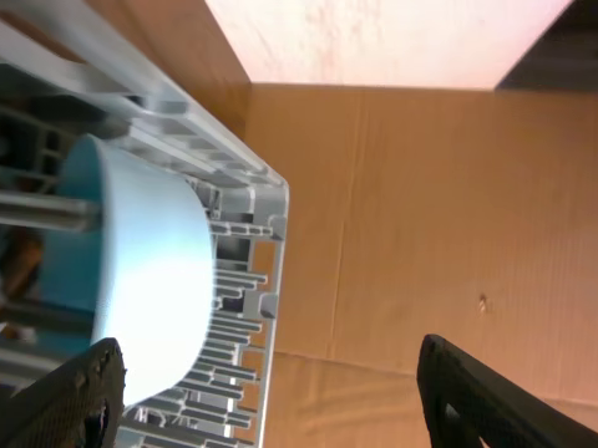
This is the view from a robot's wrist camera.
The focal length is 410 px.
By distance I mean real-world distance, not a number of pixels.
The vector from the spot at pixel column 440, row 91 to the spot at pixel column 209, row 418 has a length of 20.7 inches.
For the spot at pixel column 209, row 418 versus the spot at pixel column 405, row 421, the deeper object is the spot at pixel column 405, row 421.
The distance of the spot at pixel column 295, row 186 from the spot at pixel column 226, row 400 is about 12.2 inches.
